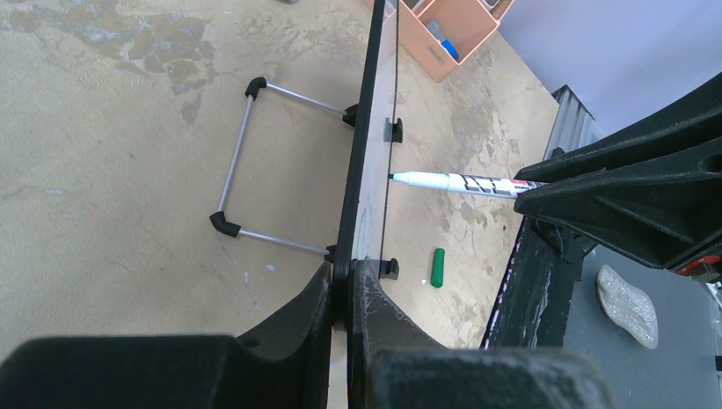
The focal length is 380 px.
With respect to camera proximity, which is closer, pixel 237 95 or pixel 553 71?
pixel 237 95

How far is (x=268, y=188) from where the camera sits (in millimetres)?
337

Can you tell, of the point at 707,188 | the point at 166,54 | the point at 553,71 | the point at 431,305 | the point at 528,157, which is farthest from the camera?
the point at 553,71

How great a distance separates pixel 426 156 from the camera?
1.524ft

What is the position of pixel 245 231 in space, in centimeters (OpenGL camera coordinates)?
(-9.4, -2.2, -31.1)

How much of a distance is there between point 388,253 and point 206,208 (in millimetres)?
178

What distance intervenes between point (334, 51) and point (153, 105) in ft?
0.705

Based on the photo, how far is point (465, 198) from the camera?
47.9 cm

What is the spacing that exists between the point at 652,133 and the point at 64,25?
40.0 centimetres

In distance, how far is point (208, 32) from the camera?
36.0cm

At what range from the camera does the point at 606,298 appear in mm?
521

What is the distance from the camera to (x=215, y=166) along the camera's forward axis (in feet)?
1.046

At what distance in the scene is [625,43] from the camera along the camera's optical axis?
653mm

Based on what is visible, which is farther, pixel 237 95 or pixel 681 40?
pixel 681 40

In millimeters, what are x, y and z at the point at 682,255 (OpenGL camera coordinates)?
(156, -25, -177)

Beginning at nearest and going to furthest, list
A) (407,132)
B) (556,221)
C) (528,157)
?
(556,221) → (407,132) → (528,157)

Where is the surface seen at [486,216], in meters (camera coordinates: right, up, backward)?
(0.164, -0.016, -0.488)

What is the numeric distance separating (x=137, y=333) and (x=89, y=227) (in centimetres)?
7.9

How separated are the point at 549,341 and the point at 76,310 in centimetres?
47.3

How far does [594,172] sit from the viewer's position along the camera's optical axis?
178 mm

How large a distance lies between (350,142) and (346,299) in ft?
1.034

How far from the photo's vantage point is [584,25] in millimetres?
663

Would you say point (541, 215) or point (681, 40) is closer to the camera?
point (541, 215)
